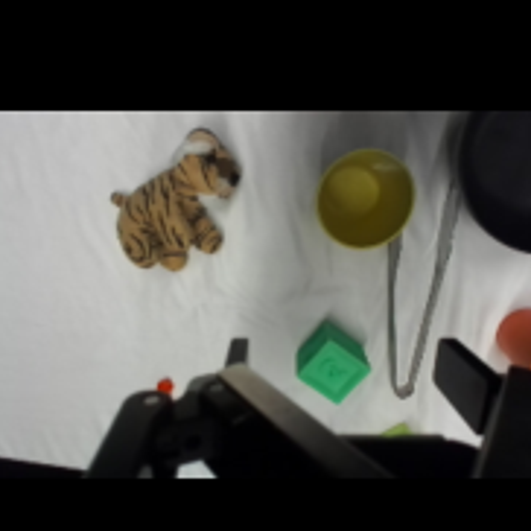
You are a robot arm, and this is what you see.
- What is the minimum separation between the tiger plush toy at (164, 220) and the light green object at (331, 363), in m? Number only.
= 0.137
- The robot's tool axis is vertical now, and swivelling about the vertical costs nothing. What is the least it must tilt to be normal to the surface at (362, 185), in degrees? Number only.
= 2
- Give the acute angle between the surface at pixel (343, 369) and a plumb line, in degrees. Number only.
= 88
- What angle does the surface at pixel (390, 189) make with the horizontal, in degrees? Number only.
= 52
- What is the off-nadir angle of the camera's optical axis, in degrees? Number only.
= 14
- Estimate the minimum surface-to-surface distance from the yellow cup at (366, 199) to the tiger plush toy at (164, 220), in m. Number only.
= 0.078
